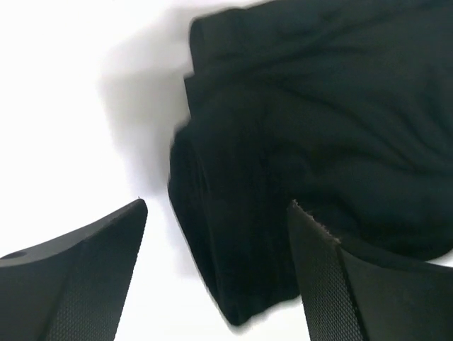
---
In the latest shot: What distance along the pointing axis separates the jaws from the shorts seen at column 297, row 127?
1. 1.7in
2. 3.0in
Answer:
2
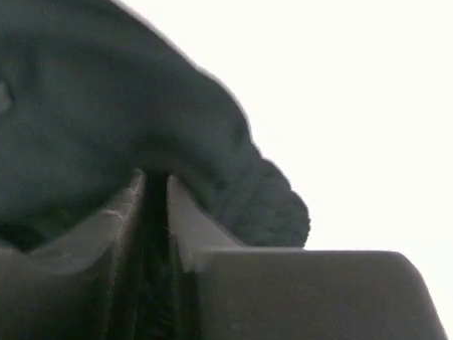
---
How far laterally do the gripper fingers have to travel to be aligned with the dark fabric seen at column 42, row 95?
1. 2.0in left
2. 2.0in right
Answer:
1
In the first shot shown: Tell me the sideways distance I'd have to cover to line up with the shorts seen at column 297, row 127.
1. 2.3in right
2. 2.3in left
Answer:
1
